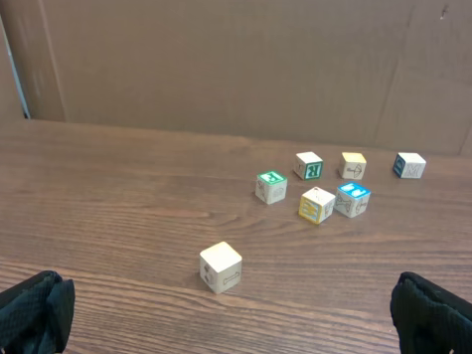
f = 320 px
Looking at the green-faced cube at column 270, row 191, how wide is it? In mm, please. 41 mm.
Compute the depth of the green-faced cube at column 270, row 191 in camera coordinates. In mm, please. 417 mm.
